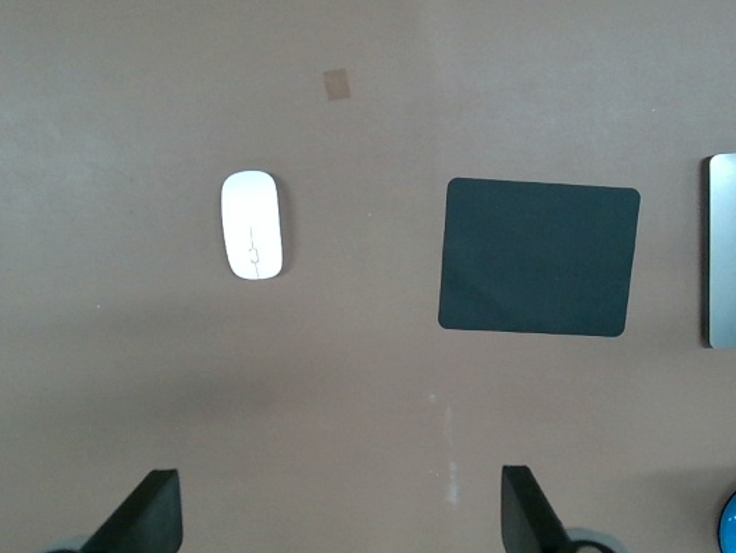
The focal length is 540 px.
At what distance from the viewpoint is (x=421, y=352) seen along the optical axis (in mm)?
596

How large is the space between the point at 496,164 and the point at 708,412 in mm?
374

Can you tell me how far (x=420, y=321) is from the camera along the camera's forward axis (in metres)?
0.591

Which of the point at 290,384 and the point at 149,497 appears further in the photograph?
the point at 290,384

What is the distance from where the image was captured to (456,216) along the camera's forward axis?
1.877 feet

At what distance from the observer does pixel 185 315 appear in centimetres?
59.1

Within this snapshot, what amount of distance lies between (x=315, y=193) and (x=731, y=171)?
43.9 cm

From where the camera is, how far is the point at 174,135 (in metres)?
0.562

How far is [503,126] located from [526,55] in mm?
75

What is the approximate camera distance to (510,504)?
139 millimetres

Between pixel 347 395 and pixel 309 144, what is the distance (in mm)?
274

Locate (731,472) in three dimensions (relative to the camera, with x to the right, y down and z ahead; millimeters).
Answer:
(421, 227, 617)

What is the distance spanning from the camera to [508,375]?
23.62 inches

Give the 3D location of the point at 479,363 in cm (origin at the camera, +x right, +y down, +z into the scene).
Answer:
(12.3, 9.6, 59.8)

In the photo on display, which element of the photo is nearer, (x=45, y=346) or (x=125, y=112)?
(x=125, y=112)

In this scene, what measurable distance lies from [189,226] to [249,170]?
0.288 feet

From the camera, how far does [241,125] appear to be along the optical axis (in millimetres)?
560

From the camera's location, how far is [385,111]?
557 mm

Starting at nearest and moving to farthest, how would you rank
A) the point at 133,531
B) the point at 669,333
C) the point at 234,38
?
the point at 133,531 < the point at 234,38 < the point at 669,333

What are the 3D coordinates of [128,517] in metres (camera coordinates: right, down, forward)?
(-0.055, 0.055, 0.124)

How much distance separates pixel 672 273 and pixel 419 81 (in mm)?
343

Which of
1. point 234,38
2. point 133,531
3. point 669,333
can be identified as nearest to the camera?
point 133,531

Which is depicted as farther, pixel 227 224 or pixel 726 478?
pixel 726 478
